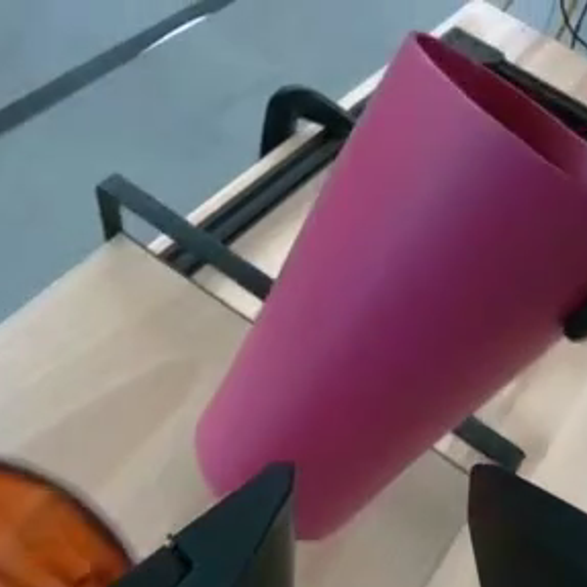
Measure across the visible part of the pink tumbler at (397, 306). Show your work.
Physical size: about 6.3 cm
Edges: (294, 246), (513, 375)
Size in pixels = sqrt((513 - 294)^2 + (375 - 246)^2) = 254 px
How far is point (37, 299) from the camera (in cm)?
27.7
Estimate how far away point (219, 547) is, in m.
0.07
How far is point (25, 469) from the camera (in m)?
0.13
